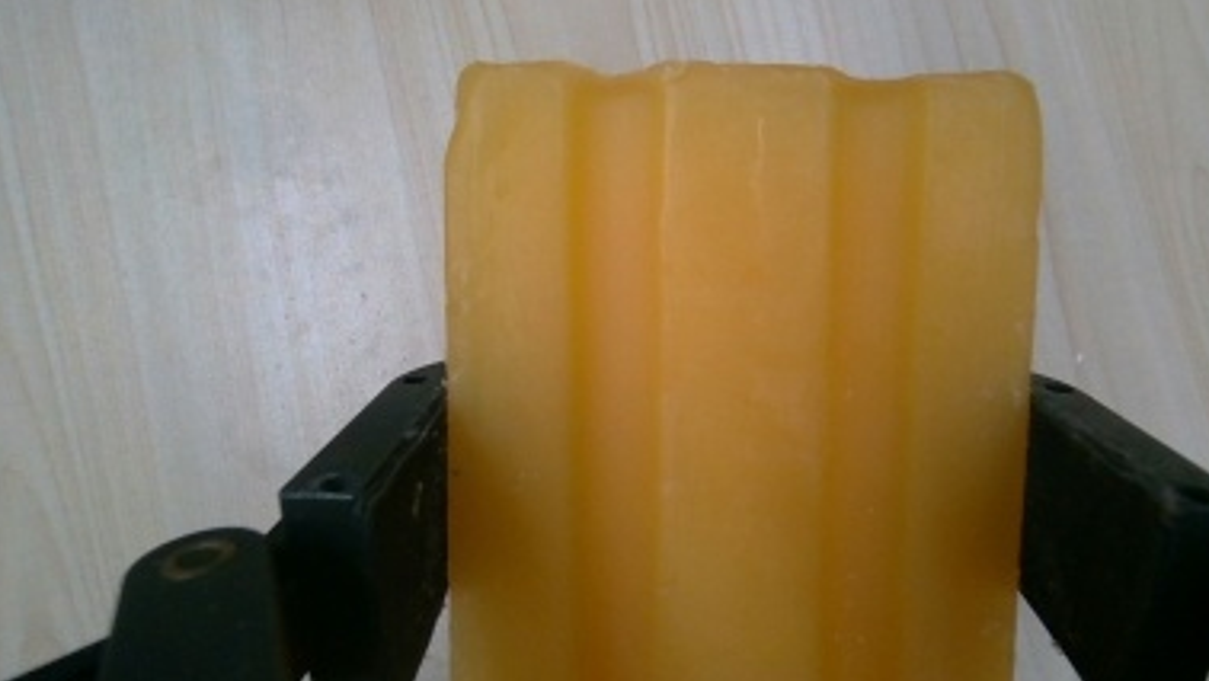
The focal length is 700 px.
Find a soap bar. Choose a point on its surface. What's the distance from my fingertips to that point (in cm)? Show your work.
Where the fingertips would meet: at (709, 388), depth ≈ 11.2 cm
Soap bar: at (743, 231), depth ≈ 7.6 cm
Ahead = object depth − fingertip depth = 7.6 − 11.2 = -3.6 cm
Right of the fingertips ≈ 0.1 cm
Down from the fingertips ≈ -1.9 cm
Straight-line distance = √(ahead² + right² + down²) = √((-3.6)² + 0.1² + (-1.9)²) = 4.1 cm
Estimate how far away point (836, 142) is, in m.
0.077
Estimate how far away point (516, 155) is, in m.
0.078
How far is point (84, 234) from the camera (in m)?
0.195
